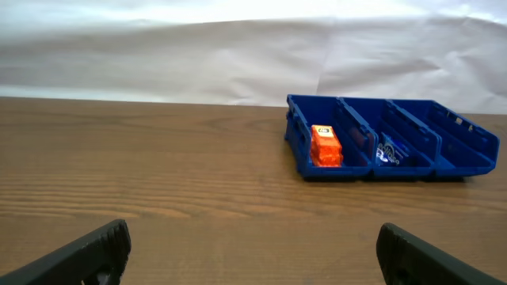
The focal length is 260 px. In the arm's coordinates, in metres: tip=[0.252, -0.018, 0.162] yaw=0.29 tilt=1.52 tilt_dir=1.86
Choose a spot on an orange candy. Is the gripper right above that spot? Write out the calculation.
Orange candy: pixel (326, 157)
Spot straight below the gripper: below the picture
Error right in the picture ≈ 0.117 m
Error up in the picture ≈ 0.282 m
Picture right, in the arm's axes = (cos(yaw), sin(yaw)) = (cos(0.29), sin(0.29)) = (0.958, 0.286)
Picture up, in the arm's axes = (-sin(yaw), cos(yaw)) = (-0.286, 0.958)
Move = error right · picture right + error up · picture up = 0.117 · (0.958, 0.286) + 0.282 · (-0.286, 0.958) = (0.031, 0.304) m
New position = tip + move = (0.252, -0.018) + (0.031, 0.304) = (0.283, 0.286) m
Distance to move = √(0.031² + 0.304²) = 0.306 m
Lined up (within 0.02 m)? 0.306 ≥ 0.02, so no
